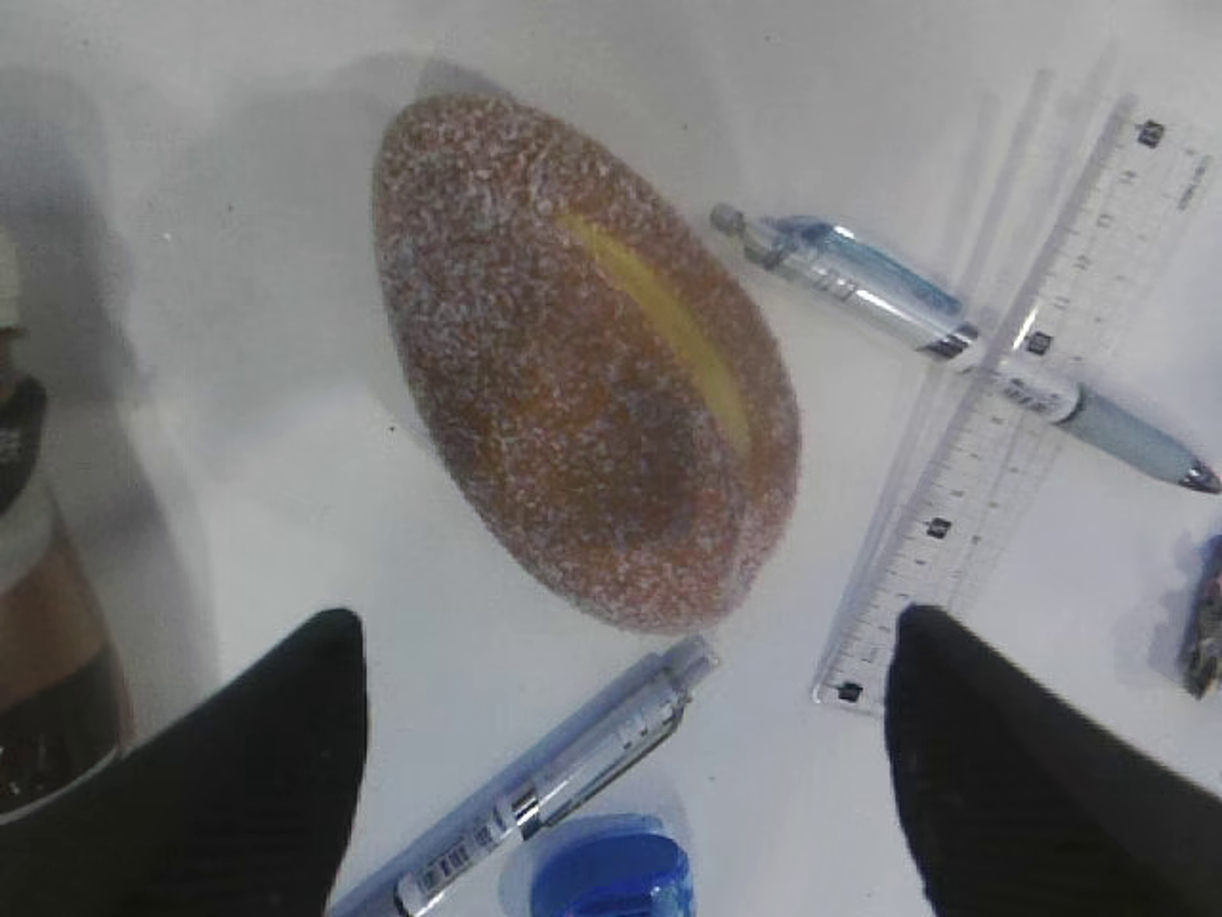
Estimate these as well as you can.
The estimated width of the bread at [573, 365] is 5.5 cm.
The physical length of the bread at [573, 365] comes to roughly 10.5 cm.
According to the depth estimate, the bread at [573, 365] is 14.4 cm from the camera.
